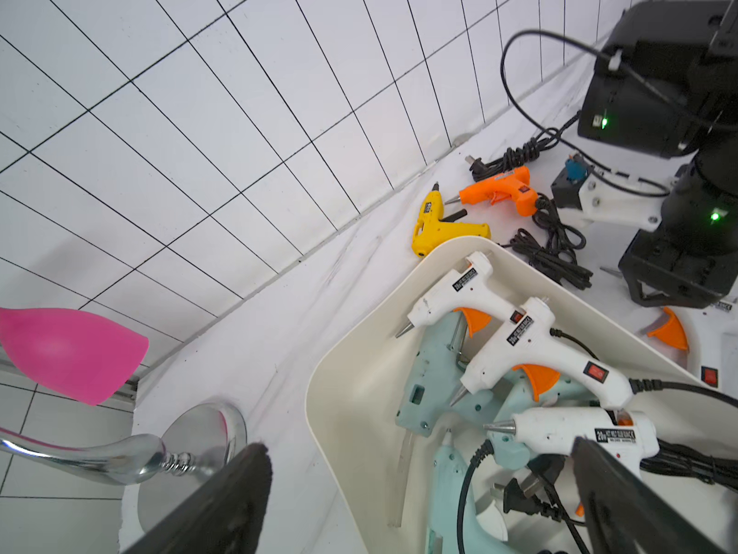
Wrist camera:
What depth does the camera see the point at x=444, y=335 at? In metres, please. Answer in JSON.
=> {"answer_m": 0.306}
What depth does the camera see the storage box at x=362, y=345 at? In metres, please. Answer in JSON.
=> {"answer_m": 0.347}
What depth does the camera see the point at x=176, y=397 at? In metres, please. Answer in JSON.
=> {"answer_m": 0.515}
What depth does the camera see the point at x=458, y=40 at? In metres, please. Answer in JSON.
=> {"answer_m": 0.465}
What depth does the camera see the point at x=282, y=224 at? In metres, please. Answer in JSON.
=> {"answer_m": 0.532}
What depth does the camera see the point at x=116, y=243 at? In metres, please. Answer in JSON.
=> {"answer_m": 0.452}
